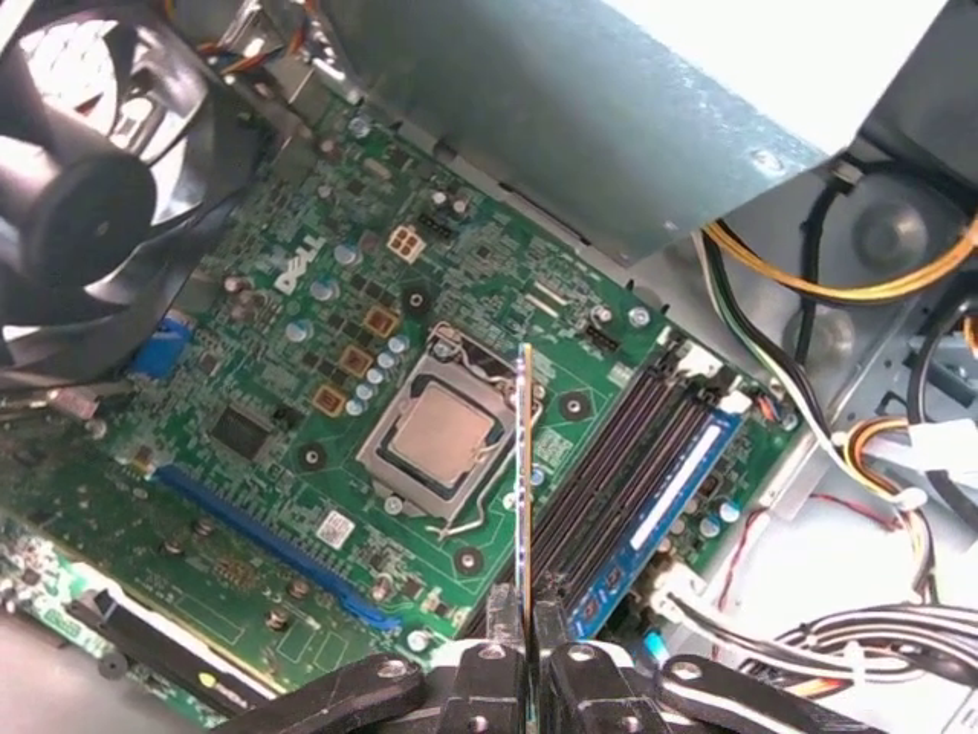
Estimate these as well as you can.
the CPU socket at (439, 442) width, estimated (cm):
5
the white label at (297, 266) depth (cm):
24
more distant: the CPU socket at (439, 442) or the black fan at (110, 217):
CPU socket
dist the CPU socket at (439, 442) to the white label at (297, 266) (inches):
4
